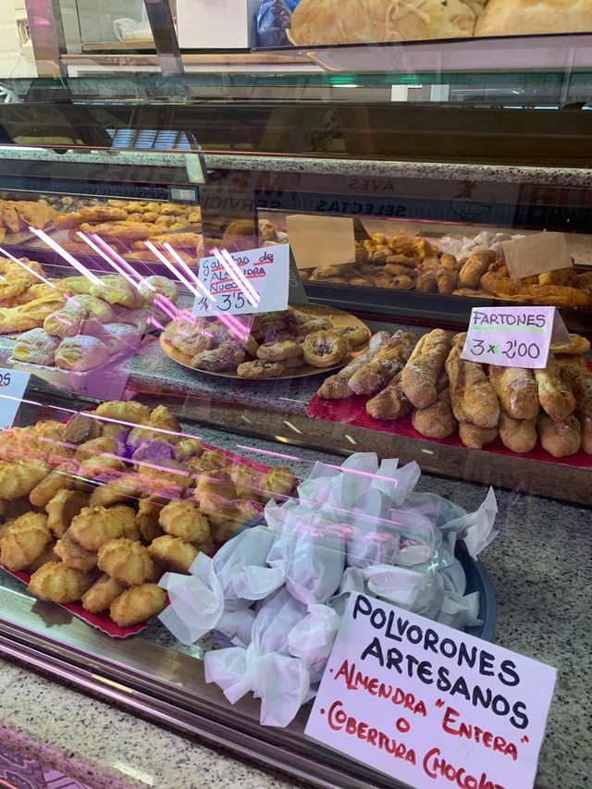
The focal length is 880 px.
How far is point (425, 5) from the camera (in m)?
0.822
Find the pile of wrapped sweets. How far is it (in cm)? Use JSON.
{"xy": [321, 575], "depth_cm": 90.8}
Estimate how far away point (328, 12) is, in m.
0.851
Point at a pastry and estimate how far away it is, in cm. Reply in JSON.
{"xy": [471, 391], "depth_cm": 109.9}
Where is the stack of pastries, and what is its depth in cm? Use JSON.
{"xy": [265, 343], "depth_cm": 130.3}
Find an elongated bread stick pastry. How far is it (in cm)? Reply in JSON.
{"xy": [425, 368], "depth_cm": 115.1}
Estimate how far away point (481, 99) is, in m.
0.868
